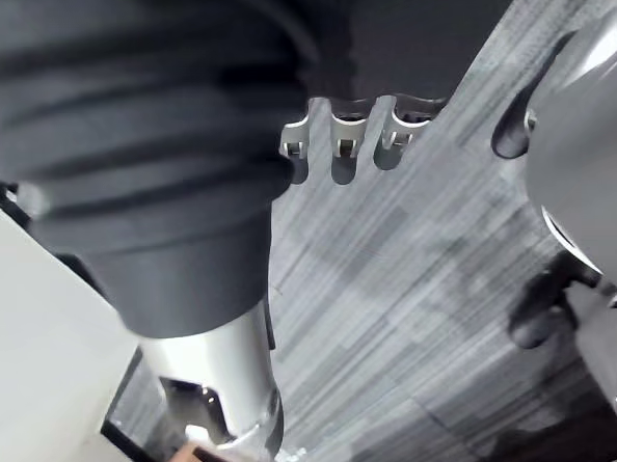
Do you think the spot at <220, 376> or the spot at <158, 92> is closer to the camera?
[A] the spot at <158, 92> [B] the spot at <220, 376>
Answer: A
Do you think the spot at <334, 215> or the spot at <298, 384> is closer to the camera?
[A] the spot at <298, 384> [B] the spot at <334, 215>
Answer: B
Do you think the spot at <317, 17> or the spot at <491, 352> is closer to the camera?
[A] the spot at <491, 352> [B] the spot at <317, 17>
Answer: B
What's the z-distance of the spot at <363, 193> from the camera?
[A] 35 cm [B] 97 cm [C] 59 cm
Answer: C
